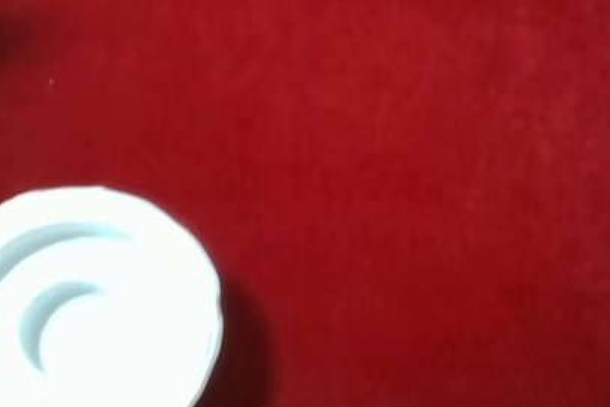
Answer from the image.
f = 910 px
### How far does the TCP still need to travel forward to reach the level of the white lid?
0.189 metres

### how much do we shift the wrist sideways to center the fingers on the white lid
left by 0.078 metres

